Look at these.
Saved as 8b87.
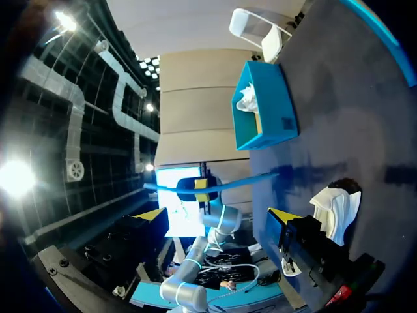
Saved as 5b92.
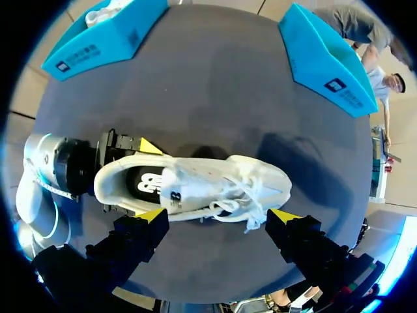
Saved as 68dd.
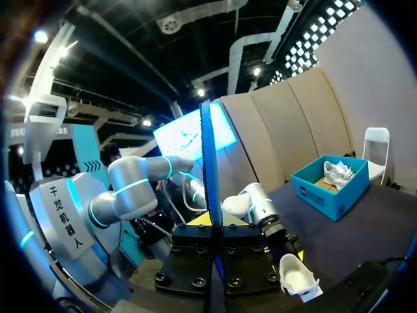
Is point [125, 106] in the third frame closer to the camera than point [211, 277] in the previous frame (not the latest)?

No

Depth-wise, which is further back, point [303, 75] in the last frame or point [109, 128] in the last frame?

Point [109, 128] in the last frame

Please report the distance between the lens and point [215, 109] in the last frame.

6.0 feet

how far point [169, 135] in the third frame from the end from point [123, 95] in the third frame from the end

12.3 feet

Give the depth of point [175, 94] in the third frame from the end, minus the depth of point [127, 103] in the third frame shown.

-5.0 feet

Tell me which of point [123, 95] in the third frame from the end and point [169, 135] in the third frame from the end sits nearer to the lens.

Point [169, 135] in the third frame from the end

